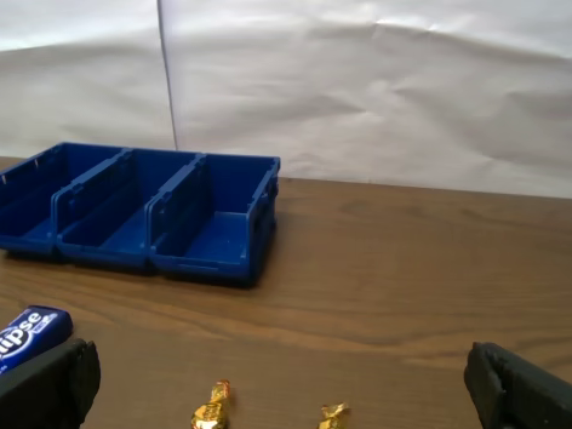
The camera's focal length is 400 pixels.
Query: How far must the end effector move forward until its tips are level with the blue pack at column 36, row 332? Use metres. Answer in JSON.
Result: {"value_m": 0.145}
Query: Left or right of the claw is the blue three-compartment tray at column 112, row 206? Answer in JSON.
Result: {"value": "left"}
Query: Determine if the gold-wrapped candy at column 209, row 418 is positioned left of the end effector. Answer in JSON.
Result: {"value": true}
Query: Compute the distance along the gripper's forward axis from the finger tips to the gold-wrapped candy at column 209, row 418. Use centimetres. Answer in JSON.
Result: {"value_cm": 9.4}
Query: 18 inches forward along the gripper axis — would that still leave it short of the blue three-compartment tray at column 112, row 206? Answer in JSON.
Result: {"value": false}
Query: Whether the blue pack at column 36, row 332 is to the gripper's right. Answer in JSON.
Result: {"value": false}
